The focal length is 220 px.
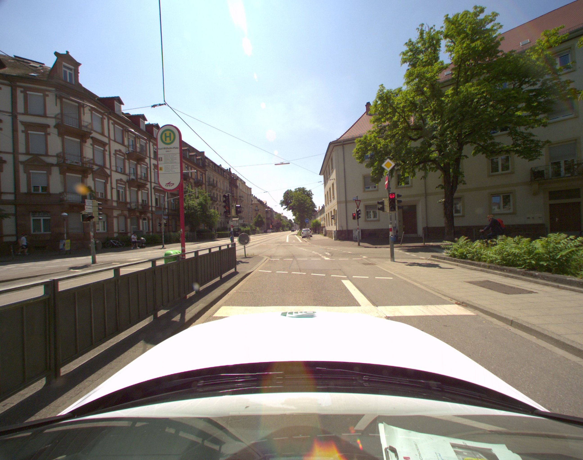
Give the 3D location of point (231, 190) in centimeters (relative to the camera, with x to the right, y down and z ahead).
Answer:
(-2062, -1220, 7042)

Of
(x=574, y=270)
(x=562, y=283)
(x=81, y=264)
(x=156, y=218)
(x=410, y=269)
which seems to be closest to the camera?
(x=562, y=283)

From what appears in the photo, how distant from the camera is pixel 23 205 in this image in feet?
65.3

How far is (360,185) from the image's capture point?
22.4 meters

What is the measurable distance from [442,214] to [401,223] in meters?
3.37

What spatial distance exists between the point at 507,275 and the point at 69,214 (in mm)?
32321

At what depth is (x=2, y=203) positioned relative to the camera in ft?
63.0

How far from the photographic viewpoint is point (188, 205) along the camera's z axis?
35.3 metres

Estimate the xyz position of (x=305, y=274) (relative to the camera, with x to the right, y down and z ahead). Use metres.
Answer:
(0.32, 1.52, 7.37)

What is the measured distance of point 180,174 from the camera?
15.1 feet

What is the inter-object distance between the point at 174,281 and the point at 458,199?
72.0 feet

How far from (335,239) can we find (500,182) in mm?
14172

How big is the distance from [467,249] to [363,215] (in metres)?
14.6

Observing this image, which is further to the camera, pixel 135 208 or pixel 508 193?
pixel 135 208

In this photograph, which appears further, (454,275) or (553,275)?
(454,275)

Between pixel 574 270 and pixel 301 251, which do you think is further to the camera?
pixel 301 251

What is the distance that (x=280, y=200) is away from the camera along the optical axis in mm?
61857

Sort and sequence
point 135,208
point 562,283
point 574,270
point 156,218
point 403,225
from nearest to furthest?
point 562,283 < point 574,270 < point 403,225 < point 135,208 < point 156,218

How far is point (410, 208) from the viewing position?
2112 cm

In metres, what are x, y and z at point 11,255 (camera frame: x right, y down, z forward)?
(-24.65, 2.28, 18.95)

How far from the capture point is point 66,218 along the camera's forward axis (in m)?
21.2

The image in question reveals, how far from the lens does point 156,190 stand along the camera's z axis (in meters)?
33.5

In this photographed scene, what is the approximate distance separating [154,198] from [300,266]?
108 feet
